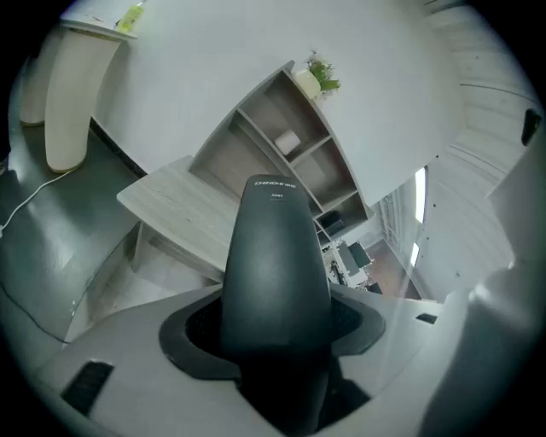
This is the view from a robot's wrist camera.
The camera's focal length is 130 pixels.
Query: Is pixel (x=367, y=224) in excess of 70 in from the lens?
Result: Yes.
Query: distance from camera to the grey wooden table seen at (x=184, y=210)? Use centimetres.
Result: 38.9 cm.
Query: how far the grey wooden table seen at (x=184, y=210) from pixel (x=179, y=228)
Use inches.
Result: 3.1 in.
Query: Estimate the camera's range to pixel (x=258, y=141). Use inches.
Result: 21.5 in.
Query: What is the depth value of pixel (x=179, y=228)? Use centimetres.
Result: 34.0 cm.
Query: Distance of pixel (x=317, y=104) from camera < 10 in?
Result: No.
